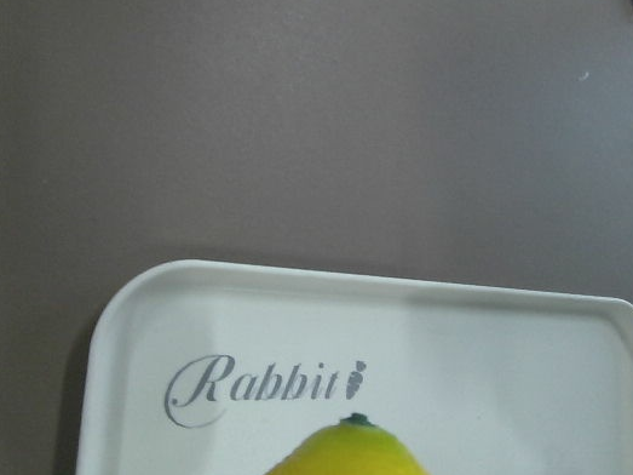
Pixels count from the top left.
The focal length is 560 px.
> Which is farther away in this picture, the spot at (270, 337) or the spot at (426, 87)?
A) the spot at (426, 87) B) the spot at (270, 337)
A
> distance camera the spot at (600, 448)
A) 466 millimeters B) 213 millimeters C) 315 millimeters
C
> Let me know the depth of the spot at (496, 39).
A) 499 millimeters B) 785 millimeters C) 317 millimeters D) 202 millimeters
C
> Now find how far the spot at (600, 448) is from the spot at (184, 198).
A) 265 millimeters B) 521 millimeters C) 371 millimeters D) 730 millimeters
A
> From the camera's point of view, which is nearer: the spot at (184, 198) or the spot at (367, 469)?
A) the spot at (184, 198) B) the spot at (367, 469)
B
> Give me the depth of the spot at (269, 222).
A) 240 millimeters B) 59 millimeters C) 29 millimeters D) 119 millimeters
A
